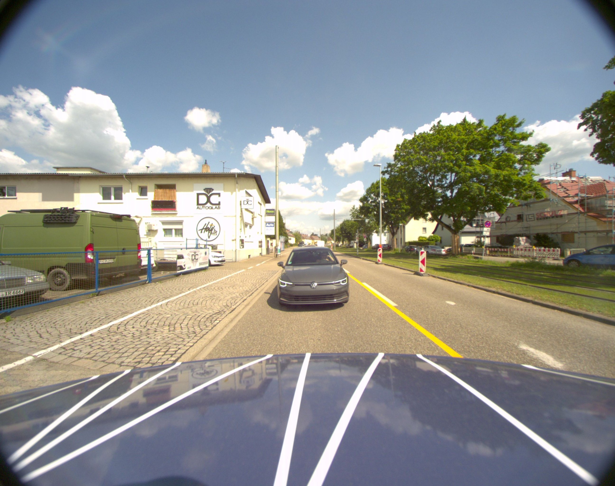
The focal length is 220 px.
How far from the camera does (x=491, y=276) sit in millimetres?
10811

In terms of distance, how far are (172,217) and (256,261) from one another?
7728 mm

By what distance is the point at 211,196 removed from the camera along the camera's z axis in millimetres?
17671

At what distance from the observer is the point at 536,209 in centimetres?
2775

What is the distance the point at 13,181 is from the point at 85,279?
75.9ft

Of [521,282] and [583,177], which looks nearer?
[521,282]

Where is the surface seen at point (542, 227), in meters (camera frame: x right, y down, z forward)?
(29.28, -2.19, 27.03)

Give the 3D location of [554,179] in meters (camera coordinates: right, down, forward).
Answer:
(31.65, -8.48, 27.84)

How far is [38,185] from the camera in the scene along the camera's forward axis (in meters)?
17.9

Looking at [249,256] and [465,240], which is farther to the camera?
[465,240]

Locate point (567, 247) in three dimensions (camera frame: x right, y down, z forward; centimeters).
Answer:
(2931, 25, 2442)

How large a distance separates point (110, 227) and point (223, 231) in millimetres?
10424

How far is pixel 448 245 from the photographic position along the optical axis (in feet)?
143

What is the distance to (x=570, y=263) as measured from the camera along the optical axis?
12.7m

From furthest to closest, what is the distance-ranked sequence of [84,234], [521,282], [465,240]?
[465,240], [521,282], [84,234]

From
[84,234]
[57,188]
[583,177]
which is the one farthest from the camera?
[583,177]

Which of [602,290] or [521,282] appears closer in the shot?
[602,290]

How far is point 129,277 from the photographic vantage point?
821 centimetres

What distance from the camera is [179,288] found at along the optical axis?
26.0ft

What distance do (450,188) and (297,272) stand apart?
2898 cm

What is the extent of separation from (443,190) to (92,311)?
33.4 metres

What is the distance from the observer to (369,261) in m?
19.9

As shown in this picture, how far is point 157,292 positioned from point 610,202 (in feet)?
130
